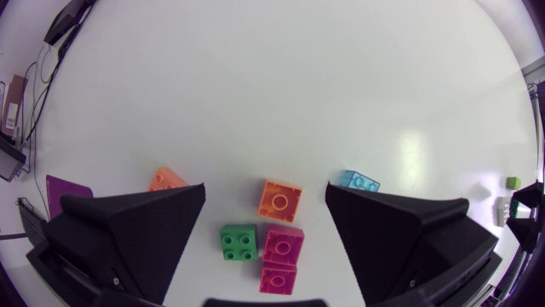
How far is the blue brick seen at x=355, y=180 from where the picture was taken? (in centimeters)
15.2
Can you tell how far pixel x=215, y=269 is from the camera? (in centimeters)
17.0
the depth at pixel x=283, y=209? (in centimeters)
15.9
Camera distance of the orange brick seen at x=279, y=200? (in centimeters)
16.2
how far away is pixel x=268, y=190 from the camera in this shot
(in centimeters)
16.4
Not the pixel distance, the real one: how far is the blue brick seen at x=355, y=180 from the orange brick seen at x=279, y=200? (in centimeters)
6.9
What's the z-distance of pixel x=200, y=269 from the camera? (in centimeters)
17.1
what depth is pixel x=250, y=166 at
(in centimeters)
18.1
